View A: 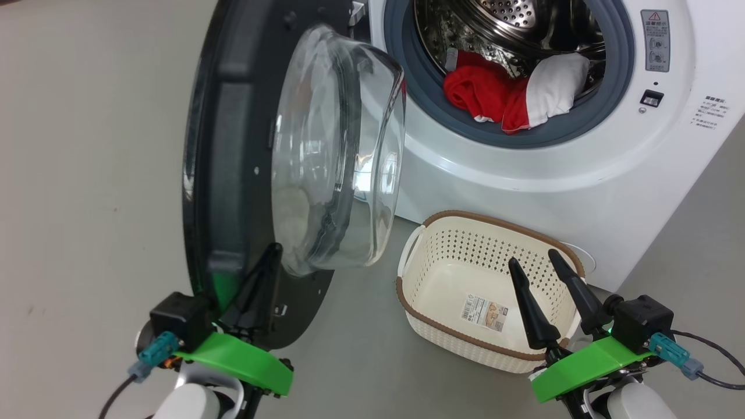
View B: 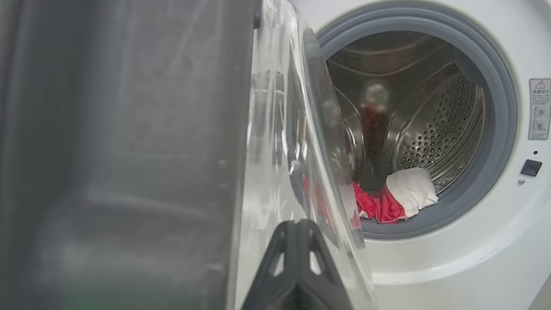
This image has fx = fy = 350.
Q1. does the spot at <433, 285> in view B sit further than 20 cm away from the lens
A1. yes

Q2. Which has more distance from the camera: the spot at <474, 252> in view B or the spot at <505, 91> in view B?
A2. the spot at <474, 252> in view B

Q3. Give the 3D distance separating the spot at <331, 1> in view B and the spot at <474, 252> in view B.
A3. approx. 41.7 cm

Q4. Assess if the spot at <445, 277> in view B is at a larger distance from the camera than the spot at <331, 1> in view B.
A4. yes

